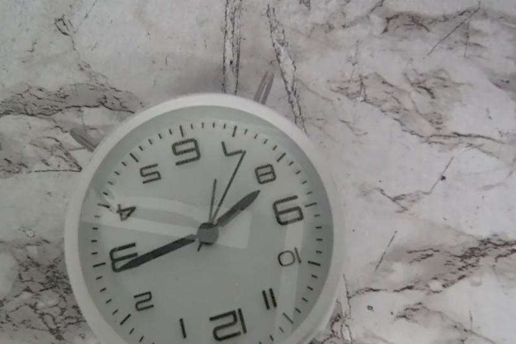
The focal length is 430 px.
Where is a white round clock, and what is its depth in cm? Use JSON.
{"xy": [205, 214], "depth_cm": 16.2}
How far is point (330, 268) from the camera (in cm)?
14.7
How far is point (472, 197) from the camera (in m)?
0.211
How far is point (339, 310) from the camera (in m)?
0.197
